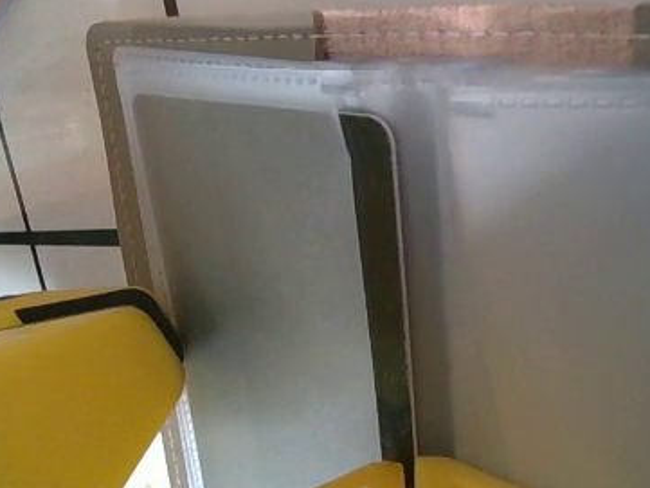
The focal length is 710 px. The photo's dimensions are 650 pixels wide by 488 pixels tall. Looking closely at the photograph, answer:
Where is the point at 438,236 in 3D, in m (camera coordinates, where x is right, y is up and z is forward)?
(0.013, 0.001, 0.079)

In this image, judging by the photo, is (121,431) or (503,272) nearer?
(503,272)

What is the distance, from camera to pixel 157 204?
121mm

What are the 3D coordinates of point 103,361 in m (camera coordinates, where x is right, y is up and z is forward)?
(-0.031, -0.016, 0.103)

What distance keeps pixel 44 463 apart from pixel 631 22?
3.28 inches

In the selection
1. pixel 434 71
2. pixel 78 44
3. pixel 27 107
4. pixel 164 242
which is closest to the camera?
pixel 434 71

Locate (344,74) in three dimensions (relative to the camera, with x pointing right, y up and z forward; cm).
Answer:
(0.2, 1.9, 8.2)

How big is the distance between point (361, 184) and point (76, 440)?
0.050 m

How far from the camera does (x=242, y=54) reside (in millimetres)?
98

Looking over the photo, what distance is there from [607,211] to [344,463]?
0.187ft

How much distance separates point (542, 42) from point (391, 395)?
47 millimetres

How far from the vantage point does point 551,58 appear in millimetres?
66

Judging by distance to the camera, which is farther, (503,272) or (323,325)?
(323,325)

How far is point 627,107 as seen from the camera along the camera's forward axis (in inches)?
2.34

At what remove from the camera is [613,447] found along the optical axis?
0.070m

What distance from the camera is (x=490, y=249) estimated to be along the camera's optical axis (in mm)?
74

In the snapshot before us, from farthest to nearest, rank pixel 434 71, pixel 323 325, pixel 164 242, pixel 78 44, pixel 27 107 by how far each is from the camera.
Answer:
pixel 27 107 → pixel 78 44 → pixel 164 242 → pixel 323 325 → pixel 434 71

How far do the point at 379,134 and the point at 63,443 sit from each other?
0.185ft

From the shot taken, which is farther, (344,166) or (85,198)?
(85,198)

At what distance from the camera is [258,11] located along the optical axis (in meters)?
0.105

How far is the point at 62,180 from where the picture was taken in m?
0.177

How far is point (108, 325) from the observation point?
10.7cm
